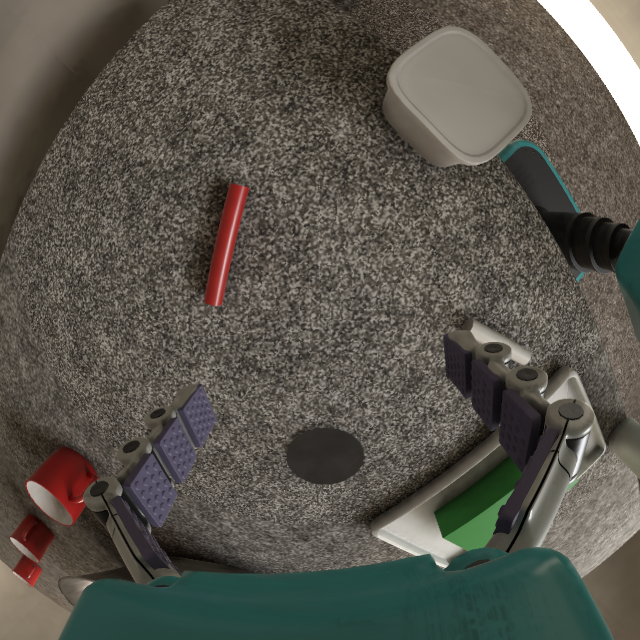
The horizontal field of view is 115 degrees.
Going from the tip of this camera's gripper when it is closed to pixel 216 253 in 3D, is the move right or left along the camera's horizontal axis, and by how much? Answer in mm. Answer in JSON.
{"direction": "left", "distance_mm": 101}

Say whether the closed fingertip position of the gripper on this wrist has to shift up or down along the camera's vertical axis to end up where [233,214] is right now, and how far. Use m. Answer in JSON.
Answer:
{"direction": "up", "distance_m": 0.128}

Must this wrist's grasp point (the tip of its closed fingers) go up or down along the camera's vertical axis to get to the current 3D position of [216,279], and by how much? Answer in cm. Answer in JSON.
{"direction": "up", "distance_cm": 6.8}

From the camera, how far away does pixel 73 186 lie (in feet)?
0.923

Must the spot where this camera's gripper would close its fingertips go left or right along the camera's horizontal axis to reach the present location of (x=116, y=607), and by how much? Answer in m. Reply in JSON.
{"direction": "left", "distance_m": 0.034}

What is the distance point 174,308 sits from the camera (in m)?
0.327

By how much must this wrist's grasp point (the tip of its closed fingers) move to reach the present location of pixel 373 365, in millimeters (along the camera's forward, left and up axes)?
(200, -57, -21)

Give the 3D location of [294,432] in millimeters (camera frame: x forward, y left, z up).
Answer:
(374, 31, -137)

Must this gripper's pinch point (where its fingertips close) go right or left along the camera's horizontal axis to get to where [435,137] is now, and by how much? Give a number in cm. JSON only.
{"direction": "right", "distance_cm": 8.9}

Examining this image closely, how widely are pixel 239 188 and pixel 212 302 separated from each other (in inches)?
4.49

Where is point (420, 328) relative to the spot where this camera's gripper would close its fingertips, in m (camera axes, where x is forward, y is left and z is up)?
(0.188, -0.107, 0.020)

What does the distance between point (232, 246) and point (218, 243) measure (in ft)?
0.046

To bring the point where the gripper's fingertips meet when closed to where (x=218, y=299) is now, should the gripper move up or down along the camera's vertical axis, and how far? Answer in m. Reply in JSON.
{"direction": "up", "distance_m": 0.049}

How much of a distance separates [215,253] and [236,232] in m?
0.029

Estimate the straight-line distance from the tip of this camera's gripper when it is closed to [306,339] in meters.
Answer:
0.192

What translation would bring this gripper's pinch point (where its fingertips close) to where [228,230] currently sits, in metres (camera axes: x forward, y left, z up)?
(0.138, 0.088, 0.113)

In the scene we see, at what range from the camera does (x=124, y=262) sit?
1.020 feet

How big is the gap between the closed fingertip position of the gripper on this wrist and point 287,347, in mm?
197

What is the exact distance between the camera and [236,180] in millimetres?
289

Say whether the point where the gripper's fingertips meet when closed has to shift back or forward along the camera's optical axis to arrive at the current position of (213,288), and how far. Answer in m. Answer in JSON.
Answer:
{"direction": "forward", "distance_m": 0.154}
